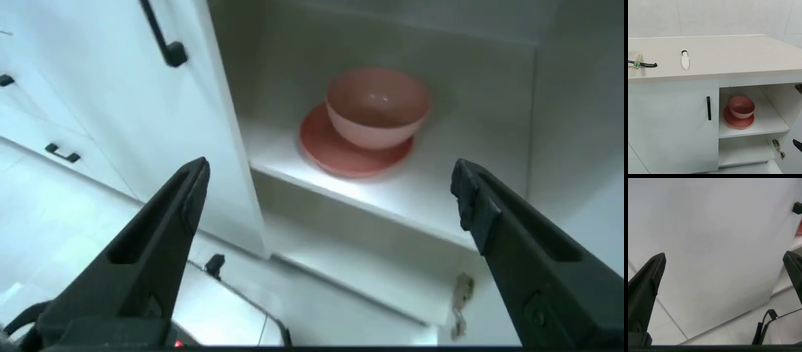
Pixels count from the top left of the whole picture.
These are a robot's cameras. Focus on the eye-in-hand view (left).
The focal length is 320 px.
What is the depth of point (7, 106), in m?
0.714
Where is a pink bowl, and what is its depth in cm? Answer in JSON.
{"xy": [377, 105], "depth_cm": 48.7}
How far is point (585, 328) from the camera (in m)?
0.062
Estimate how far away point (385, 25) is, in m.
0.640
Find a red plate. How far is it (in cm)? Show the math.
Position in the image: (352, 151)
Edge pixels: (301, 128), (395, 164)
Span in pixels = √((395 − 301)² + (164 − 128)²) = 101 px
True span ≈ 14.4 cm
Distance from the camera = focal length × true span ÷ span in pixels = 320 × 14.4 ÷ 101 = 45.6 cm
